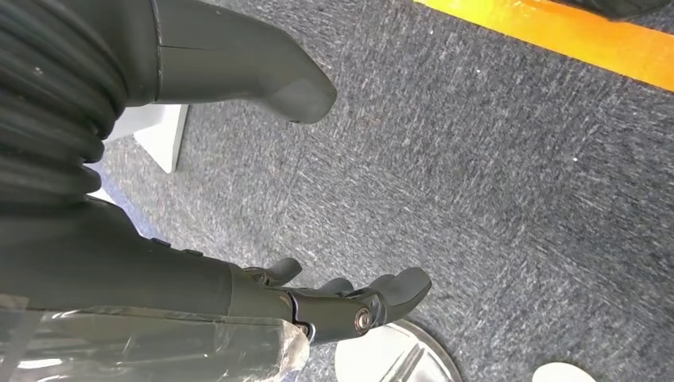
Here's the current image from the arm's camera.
Could you check if the point at (308, 169) is closer to the camera than 40 centimeters?
no
the depth at the point at (206, 229)?
~113.4 centimeters
Looking at this photo, what's the depth of the point at (305, 243)?
~88.5 centimeters
What's the distance from my viewpoint to the point at (451, 196)?
~64.5 centimeters
Which object lies further away from the lens, the point at (335, 216) or the point at (265, 231)?
the point at (265, 231)
